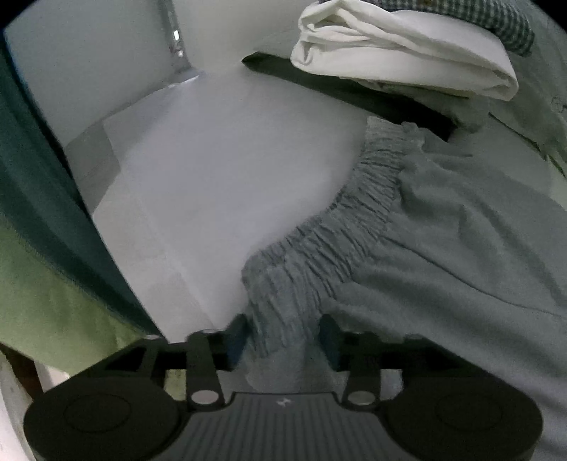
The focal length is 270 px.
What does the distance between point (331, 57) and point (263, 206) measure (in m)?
0.191

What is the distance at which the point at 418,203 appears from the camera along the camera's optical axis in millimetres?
190

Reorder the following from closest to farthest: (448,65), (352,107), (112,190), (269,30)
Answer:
(448,65), (112,190), (352,107), (269,30)

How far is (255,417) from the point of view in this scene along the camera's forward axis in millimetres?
53

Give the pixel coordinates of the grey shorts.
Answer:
[460,248]

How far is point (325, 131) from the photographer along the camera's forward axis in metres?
0.281

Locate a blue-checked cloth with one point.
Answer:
(496,21)

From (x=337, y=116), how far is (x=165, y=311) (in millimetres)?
291

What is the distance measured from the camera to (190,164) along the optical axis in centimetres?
26.4

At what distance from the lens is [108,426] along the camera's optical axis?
1.60 inches

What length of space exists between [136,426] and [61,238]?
0.278 metres

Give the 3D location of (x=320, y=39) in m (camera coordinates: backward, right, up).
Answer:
(-0.206, 0.040, 0.225)

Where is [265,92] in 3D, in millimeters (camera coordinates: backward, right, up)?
(-333, -24, 236)

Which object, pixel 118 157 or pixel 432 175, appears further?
pixel 118 157

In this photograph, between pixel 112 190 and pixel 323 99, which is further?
pixel 323 99

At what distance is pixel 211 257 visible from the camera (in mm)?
209

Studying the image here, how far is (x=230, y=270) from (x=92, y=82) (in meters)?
0.462

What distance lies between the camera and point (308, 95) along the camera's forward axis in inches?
12.76

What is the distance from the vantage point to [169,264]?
0.209m
